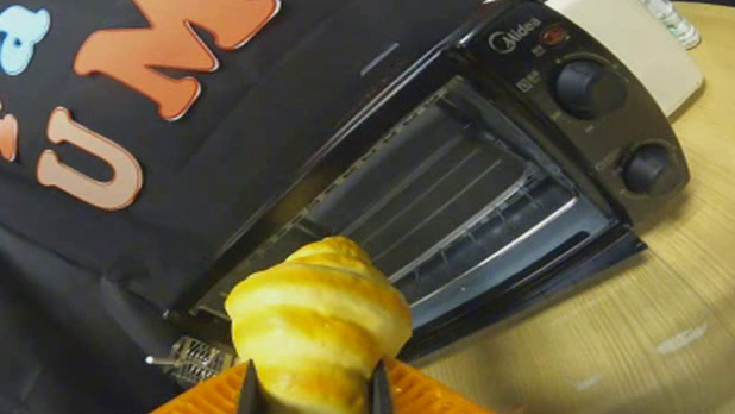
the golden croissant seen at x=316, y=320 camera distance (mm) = 126
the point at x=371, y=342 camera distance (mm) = 131
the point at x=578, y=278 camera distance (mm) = 206
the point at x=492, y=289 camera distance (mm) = 238
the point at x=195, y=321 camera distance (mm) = 259
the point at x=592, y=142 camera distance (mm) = 161
